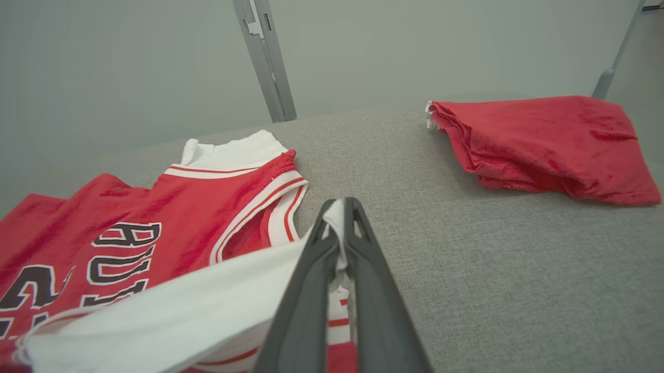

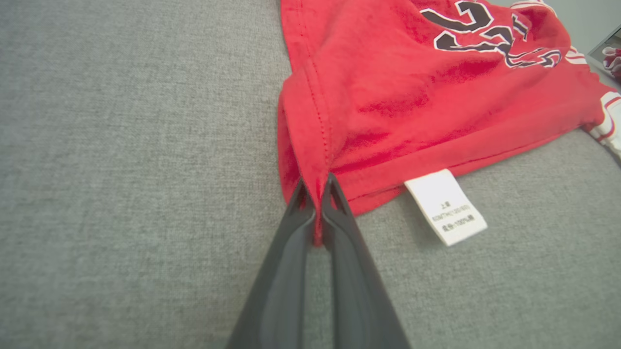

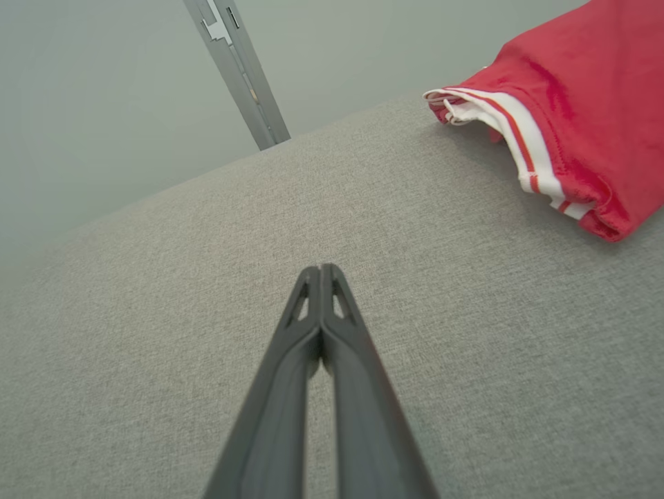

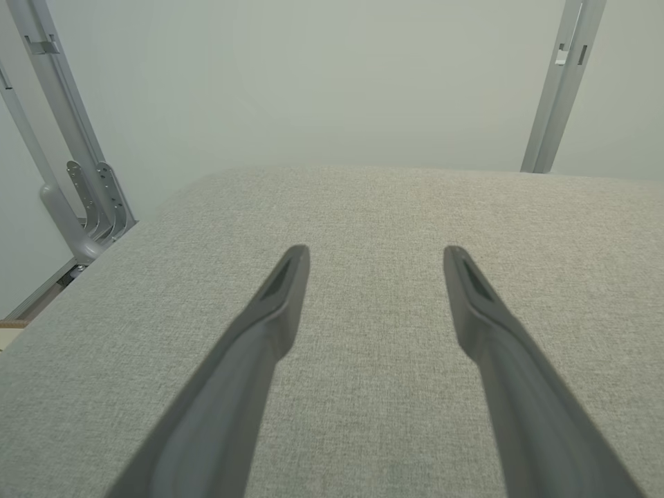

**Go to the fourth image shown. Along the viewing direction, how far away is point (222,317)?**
About 24.9 cm.

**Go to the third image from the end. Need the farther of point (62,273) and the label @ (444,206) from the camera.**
The label @ (444,206).

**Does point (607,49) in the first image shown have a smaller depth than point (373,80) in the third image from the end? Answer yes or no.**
No.

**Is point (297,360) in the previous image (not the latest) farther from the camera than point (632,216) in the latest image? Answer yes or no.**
No.

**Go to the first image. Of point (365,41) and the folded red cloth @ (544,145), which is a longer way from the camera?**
Point (365,41).

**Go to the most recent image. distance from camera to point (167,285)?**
About 28.4 cm.

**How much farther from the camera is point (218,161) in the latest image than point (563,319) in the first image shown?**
67.2 cm.

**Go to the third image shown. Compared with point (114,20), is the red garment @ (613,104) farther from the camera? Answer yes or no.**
No.

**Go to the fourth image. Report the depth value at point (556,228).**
About 30.3 cm.

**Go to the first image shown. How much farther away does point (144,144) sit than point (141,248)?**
About 54.2 cm.

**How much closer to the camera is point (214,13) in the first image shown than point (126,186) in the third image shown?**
16.0 cm.

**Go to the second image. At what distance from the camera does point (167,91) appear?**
About 11.5 cm.

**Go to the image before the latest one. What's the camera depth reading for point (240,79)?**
About 65.8 cm.

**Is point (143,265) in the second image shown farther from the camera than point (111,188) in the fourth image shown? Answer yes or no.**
No.

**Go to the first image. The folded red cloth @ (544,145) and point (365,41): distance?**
About 56.2 cm.

